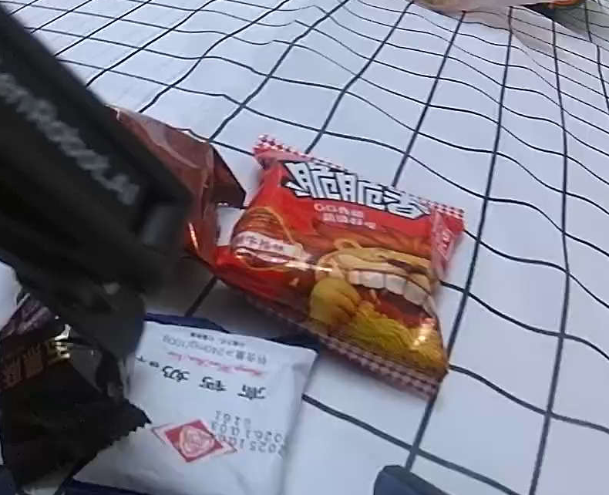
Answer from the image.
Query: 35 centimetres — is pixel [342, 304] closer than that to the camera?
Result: Yes.
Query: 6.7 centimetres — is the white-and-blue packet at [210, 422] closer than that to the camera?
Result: No.
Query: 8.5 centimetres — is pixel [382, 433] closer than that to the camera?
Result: No.
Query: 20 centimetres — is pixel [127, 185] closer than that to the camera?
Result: Yes.
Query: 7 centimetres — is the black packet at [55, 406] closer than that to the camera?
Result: No.
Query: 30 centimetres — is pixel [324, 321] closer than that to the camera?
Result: Yes.
